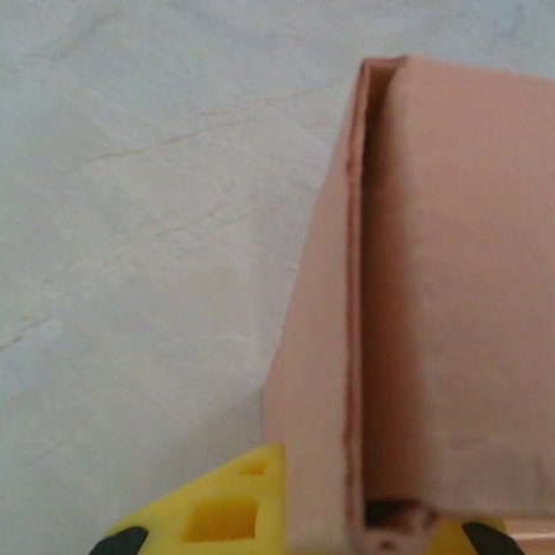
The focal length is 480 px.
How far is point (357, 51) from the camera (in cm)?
22.6
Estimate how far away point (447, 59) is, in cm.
25.5
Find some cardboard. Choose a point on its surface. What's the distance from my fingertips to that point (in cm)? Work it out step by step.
Where the fingertips would meet: at (302, 474), depth ≈ 9.3 cm
Cardboard: at (544, 279), depth ≈ 4.3 cm
Forward = object depth - fingertip depth = 4.3 - 9.3 = -5.0 cm
Right of the fingertips ≈ 2.2 cm
Down from the fingertips ≈ -3.6 cm
Total distance = √(forward² + right² + down²) = √((-5.0)² + 2.2² + (-3.6)²) = 6.5 cm
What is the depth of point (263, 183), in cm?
16.5
